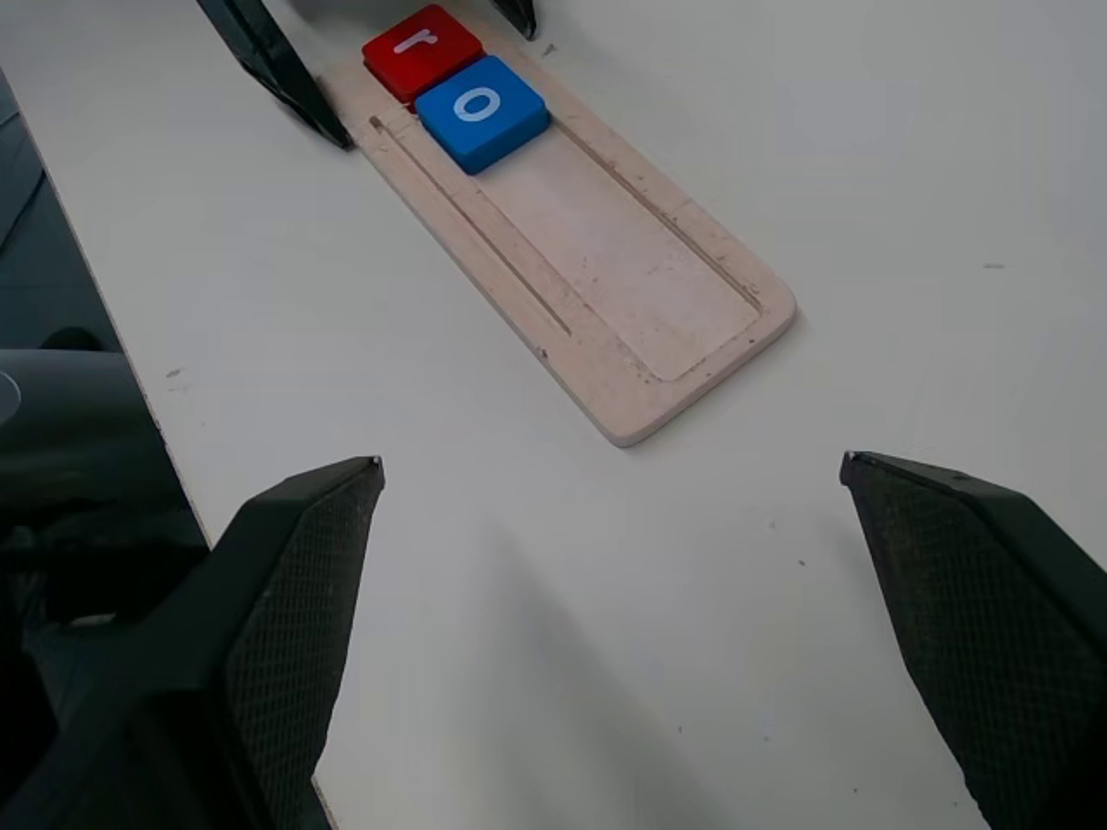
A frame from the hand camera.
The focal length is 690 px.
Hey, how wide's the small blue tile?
Close to 1.4in.
